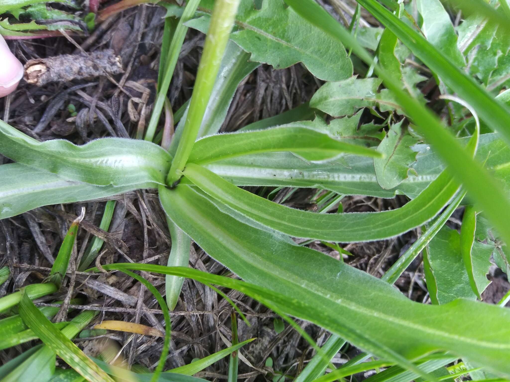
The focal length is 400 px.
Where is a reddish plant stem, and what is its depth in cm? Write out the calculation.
Location: (167, 125)
Opposite edges: (166, 149), (167, 99)
Apparent size = sqrt((167 - 166)^2 + (149 - 99)^2) = 50 px
Real size: about 1.7 cm
Depth = focal length * real size / apparent size = 400 * 1.7 / 50 = 13.6 cm
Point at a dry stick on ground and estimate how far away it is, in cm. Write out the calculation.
Location: (72, 67)
Opposite edges: (25, 73), (121, 61)
Apparent size = sqrt((121 - 25)^2 + (73 - 61)^2) = 97 px
Real size: about 3.2 cm
Depth = focal length * real size / apparent size = 400 * 3.2 / 97 = 13.2 cm
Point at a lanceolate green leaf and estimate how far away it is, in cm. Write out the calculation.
Location: (329, 222)
Opposite edges: (184, 173), (431, 218)
Apparent size = sqrt((431 - 184)^2 + (218 - 173)^2) = 251 px
Real size: about 6.5 cm
Depth = focal length * real size / apparent size = 400 * 6.5 / 251 = 10.4 cm
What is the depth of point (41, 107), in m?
0.135
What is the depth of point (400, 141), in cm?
13.0
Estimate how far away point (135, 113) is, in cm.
13.7
